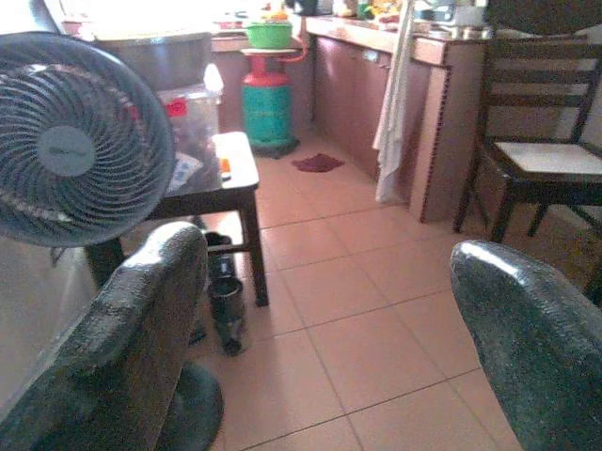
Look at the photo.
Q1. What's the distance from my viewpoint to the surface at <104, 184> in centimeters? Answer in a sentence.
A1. The surface at <104, 184> appears at a camera distance of 47.2 centimeters.

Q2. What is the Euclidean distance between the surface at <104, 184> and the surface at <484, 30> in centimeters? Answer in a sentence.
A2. A string stretched from the surface at <104, 184> to the surface at <484, 30> would measure 125.9 centimeters.

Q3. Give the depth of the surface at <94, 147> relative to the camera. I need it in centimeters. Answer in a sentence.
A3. The surface at <94, 147> has a depth from the camera of 45.1 centimeters.

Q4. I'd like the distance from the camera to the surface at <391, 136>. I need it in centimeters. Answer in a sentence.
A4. From where the picture was taken, the surface at <391, 136> is about 146.4 centimeters away.

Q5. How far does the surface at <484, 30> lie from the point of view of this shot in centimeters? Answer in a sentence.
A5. The surface at <484, 30> has a depth from the camera of 122.2 centimeters.

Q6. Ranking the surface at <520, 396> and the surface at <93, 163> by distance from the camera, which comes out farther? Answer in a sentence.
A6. As for the surface at <520, 396> and the surface at <93, 163>, the farther away is the surface at <93, 163>.

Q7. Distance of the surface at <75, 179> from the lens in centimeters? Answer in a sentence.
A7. The camera sees the surface at <75, 179> at a depth of 45.5 centimeters.

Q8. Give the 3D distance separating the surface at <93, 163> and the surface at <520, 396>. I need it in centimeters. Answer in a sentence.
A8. In the real scene, the surface at <93, 163> and the surface at <520, 396> are separated by 49.3 centimeters, point to point.

